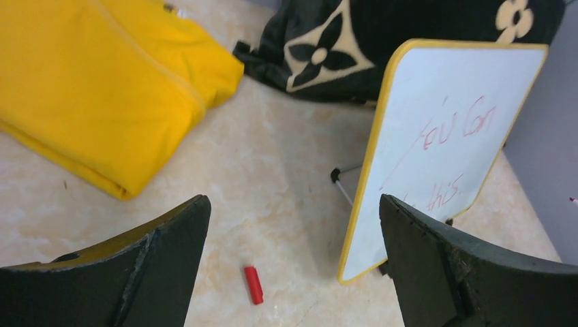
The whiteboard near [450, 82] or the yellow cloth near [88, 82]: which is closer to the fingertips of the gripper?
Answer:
The whiteboard.
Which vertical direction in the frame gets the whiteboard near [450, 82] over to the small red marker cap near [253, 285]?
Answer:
Down.
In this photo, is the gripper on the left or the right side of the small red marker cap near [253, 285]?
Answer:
Right.
